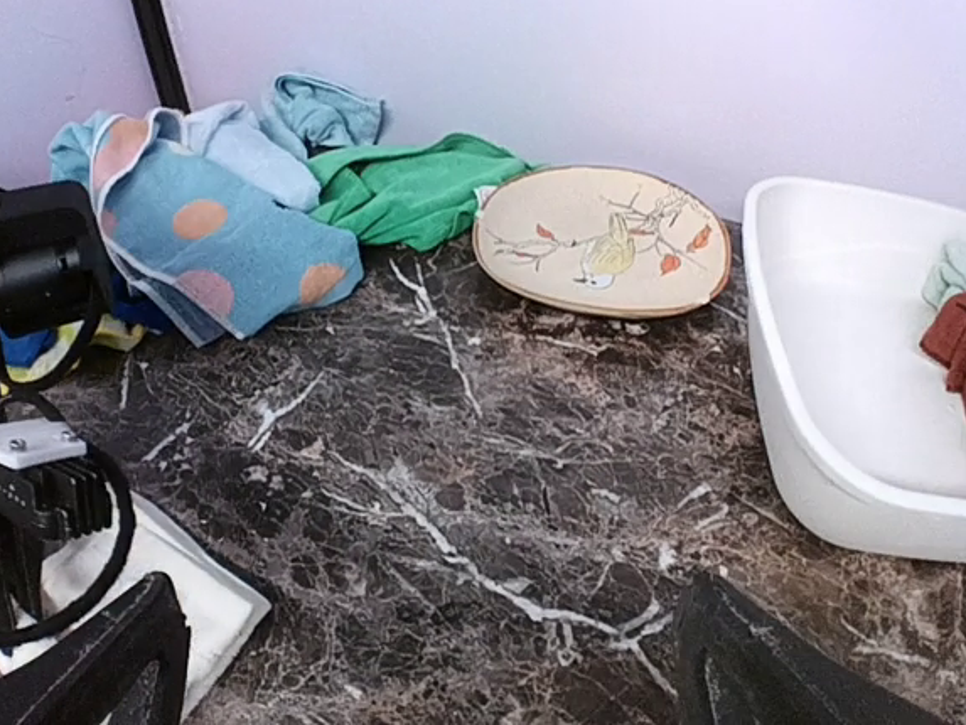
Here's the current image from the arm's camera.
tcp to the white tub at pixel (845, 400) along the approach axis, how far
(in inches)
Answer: 7.3 inches
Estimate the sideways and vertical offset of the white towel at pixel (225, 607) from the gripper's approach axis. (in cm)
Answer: 9.9 centimetres to the left and 14.3 centimetres down
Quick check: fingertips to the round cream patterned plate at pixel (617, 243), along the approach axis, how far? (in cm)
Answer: 34.5 centimetres
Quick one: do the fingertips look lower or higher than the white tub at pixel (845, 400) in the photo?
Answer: lower
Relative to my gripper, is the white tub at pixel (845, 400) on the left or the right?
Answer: right
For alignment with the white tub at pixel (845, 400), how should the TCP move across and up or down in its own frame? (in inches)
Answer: 10.3 inches to the right and 3.4 inches down
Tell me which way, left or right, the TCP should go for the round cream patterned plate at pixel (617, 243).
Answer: right
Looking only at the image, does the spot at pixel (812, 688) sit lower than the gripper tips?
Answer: yes
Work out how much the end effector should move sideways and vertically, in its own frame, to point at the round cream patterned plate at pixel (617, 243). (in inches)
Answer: 5.6 inches to the right and 1.6 inches down
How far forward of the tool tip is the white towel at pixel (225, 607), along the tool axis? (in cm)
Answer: 9.9 centimetres
